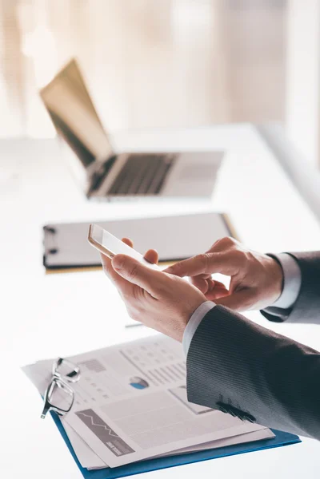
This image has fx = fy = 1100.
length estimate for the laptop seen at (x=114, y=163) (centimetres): 34.8
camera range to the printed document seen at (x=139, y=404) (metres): 1.217
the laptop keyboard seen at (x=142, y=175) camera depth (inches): 77.1
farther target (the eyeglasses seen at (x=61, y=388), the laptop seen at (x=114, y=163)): laptop
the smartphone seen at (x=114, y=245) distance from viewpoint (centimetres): 124.0
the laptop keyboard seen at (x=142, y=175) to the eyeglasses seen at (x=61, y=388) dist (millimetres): 781
